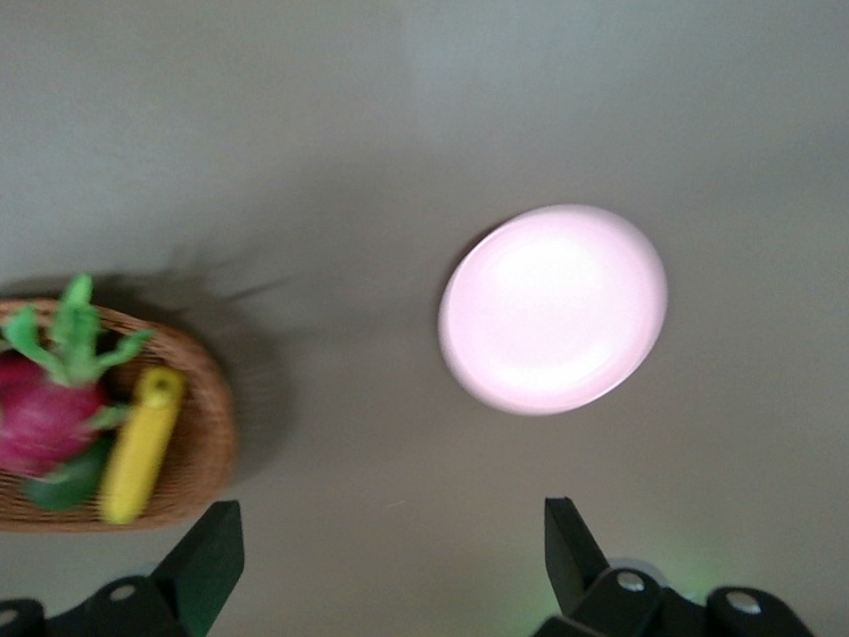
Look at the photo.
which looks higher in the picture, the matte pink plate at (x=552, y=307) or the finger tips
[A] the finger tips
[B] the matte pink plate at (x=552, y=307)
B
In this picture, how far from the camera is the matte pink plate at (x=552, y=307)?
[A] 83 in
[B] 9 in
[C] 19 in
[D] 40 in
C
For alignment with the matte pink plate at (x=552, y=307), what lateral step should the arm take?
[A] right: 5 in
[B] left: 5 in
A
